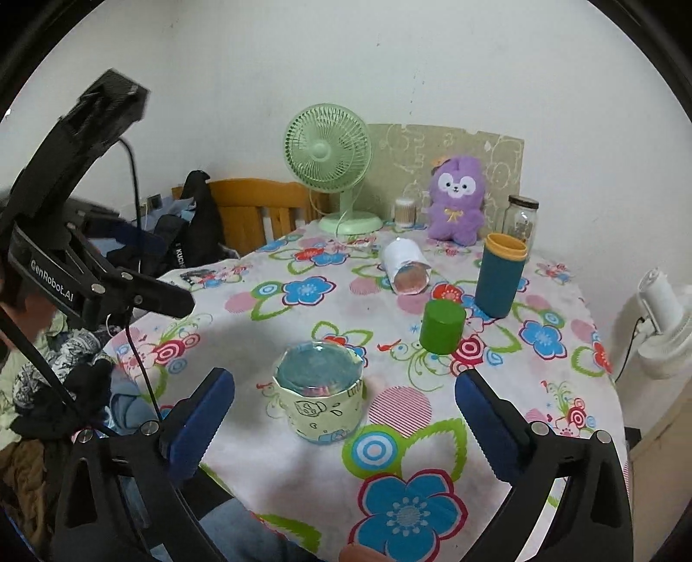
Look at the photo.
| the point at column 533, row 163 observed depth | 0.479 m. |
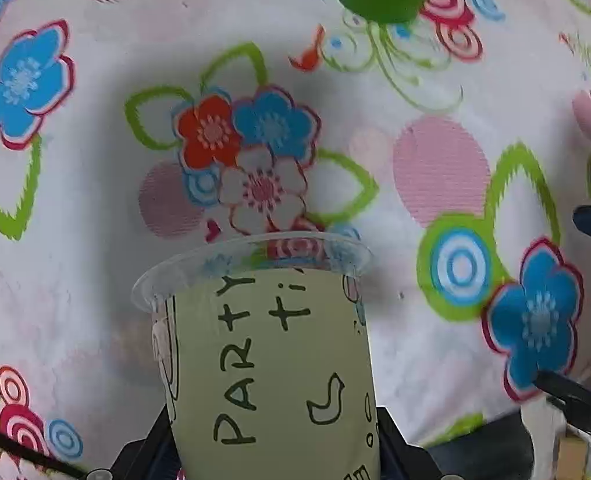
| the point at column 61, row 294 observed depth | 0.164 m. |
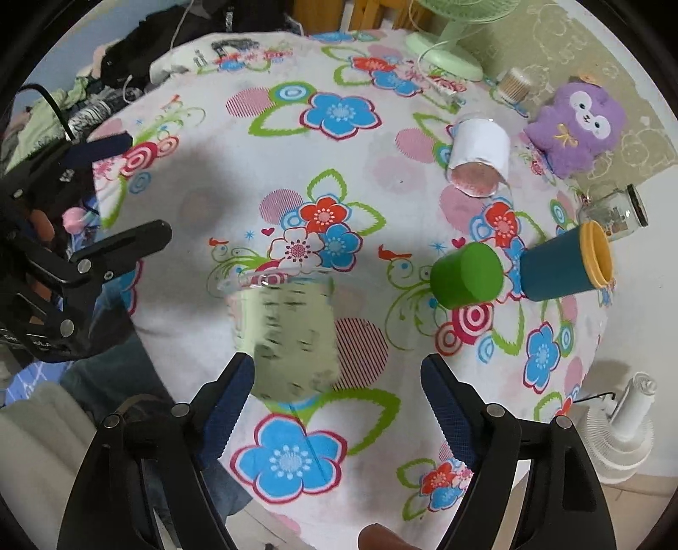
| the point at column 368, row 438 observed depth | 0.190 m. |
